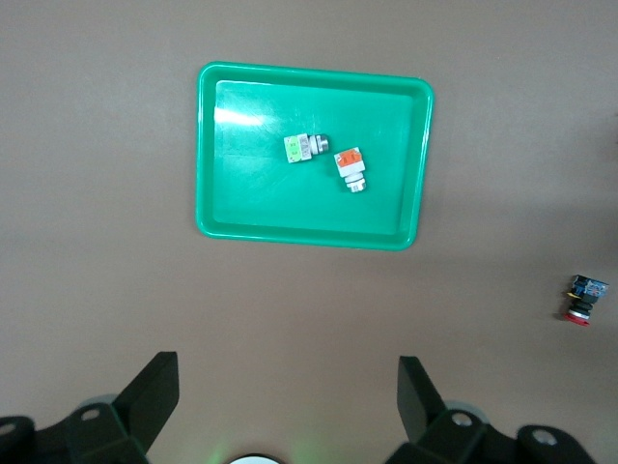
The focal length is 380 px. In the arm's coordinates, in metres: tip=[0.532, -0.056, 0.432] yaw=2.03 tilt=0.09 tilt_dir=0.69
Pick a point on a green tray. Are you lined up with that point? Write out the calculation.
Green tray: at (254, 195)
Where the gripper would land: (300, 229)
Offset right in the image ~ -0.069 m
Offset up in the image ~ 0.054 m
Image right, in the arm's axes = (cos(yaw), sin(yaw)) = (cos(2.03), sin(2.03)) = (-0.443, 0.896)
Image up, in the arm's axes = (-sin(yaw), cos(yaw)) = (-0.896, -0.443)
Move = offset right * image right + offset up * image up = -0.069 * (-0.443, 0.896) + 0.054 * (-0.896, -0.443) = (-0.018, -0.086) m
Goal = tip + move = (0.532, -0.056) + (-0.018, -0.086) = (0.514, -0.142) m
Distance to move = sqrt((-0.018)**2 + (-0.086)**2) = 0.088 m
Lined up (within 0.02 m)? 0.088 >= 0.02, so no
